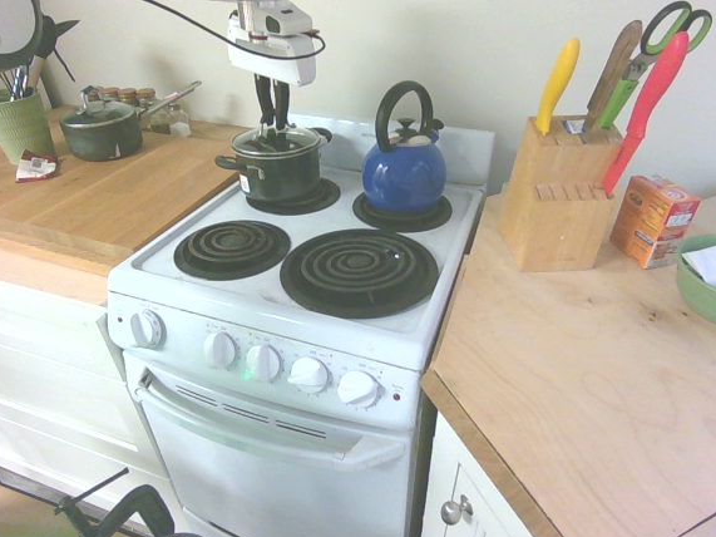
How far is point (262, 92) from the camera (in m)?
0.880
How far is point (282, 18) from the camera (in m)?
0.745
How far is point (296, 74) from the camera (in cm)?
78.4
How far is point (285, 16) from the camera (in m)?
0.749
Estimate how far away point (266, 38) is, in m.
0.794
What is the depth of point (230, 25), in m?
0.850
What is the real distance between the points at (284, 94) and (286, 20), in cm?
14.1
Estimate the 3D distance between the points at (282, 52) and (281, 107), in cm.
10.7
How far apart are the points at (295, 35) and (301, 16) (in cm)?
3.0
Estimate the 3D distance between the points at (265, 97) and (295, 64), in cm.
12.9
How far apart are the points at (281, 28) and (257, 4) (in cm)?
5.8
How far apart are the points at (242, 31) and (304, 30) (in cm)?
13.3
